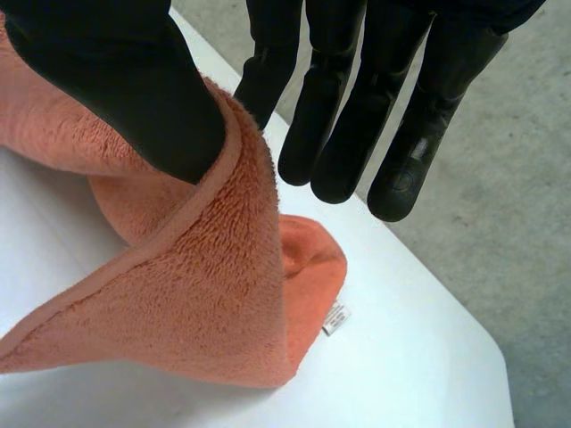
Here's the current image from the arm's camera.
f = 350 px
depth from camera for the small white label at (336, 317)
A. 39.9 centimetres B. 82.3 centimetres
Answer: A. 39.9 centimetres
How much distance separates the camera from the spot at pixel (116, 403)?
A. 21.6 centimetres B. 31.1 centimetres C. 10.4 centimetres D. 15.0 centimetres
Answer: A. 21.6 centimetres
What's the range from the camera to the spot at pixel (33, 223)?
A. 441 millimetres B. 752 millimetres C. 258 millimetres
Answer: C. 258 millimetres
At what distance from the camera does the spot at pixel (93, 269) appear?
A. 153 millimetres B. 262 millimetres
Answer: B. 262 millimetres
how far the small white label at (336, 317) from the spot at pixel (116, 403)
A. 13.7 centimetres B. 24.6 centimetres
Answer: B. 24.6 centimetres
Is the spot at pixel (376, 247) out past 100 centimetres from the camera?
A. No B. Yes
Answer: A. No
